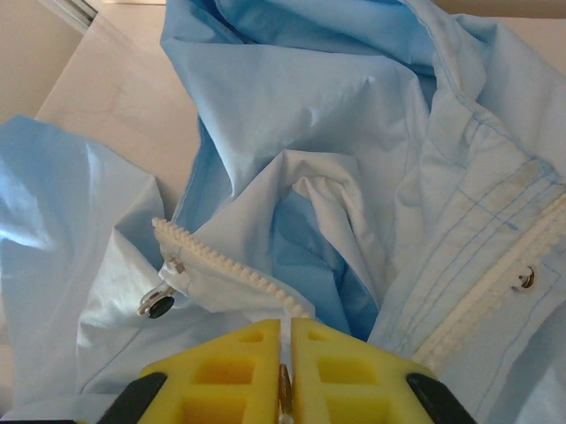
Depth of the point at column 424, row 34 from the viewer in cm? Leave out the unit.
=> 19.9
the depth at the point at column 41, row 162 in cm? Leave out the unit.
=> 44.3
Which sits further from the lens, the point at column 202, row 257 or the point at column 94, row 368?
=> point at column 94, row 368
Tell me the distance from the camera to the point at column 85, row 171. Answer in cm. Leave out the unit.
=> 39.4
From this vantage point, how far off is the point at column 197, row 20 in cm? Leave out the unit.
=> 23.8
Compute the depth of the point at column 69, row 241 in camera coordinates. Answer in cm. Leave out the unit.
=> 35.2
